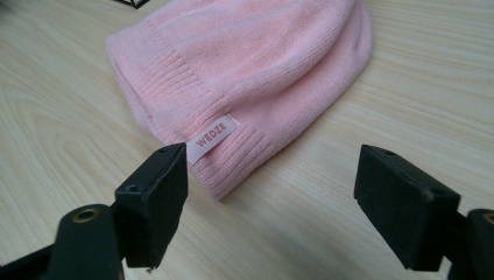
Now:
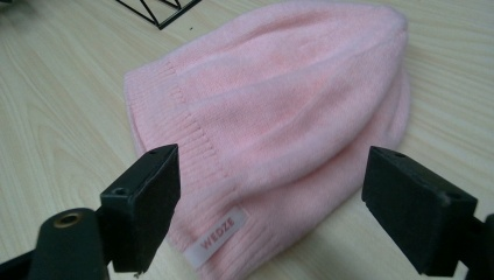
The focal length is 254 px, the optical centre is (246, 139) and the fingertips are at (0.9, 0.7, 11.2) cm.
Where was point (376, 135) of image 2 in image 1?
[346, 52]
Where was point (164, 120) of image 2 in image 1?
[150, 61]
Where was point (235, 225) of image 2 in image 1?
[227, 129]
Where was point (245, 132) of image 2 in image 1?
[227, 63]
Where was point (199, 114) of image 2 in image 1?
[183, 50]
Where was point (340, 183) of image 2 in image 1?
[319, 92]
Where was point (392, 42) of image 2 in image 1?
out of view
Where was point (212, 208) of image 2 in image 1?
[204, 113]
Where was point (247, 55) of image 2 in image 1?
[222, 7]
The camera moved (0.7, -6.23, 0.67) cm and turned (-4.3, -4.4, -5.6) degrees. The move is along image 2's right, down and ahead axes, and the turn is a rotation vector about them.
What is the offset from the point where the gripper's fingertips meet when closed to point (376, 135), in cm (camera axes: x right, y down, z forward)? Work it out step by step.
Same point in image 1: (346, 52)
Lens distortion: small
With the camera's turn undone = (346, 52) rotated by (4.3, 4.4, 5.6) degrees = (382, 38)
Shift in y = 38 - 135 = -97 px
Pixels from centre = 38 - 139 = -101 px
Depth = (focal length · move down - pixels from centre · move ahead) / shift = (254 · (-6.23) - (-101) · 0.67) / (-97) = (-1582.42 - (-67.67)) / (-97) = -1514.75 / (-97) = 15.6 cm
Right of the camera = (x - centre x) · depth / focal length = (376 - 246) · 15.6 / 254 = 8.0 cm
Down from the camera = (y - centre y) · depth / focal length = (135 - 139) · 15.6 / 254 = -0.2 cm
Offset = (right, down, depth) - fingertips = (8.0, -0.2, 15.6) - (0.9, 0.7, 11.2) = (7.1, -0.9, 4.4) cm
Would closing now pinch that exact spot? no
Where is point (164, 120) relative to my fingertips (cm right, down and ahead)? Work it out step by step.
Same point in image 1: (150, 61)
Lens distortion: small
With the camera's turn undone = (150, 61) rotated by (4.3, 4.4, 5.6) degrees = (178, 34)
Shift in y = 34 - 120 = -86 px
Pixels from centre = 34 - 139 = -105 px
Depth = (focal length · move down - pixels from centre · move ahead) / shift = (254 · (-6.23) - (-105) · 0.67) / (-86) = (-1582.42 - (-70.35)) / (-86) = -1512.07 / (-86) = 17.6 cm
Right of the camera = (x - centre x) · depth / focal length = (164 - 246) · 17.6 / 254 = -5.7 cm
Down from the camera = (y - centre y) · depth / focal length = (120 - 139) · 17.6 / 254 = -1.3 cm
Offset = (right, down, depth) - fingertips = (-5.7, -1.3, 17.6) - (0.9, 0.7, 11.2) = (-6.6, -2.0, 6.4) cm
Would closing now pinch that exact spot? no
